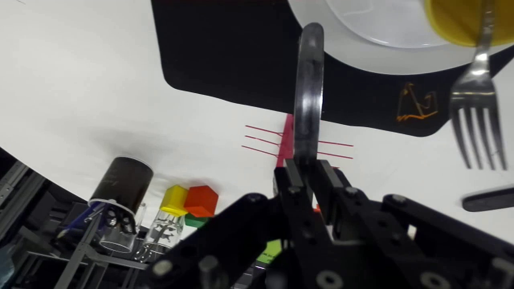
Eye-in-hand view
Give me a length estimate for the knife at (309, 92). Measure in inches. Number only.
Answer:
3.1
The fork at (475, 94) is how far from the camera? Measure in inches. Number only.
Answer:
6.2
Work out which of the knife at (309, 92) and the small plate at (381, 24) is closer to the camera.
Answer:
knife
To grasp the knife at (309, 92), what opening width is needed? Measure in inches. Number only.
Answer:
0.6
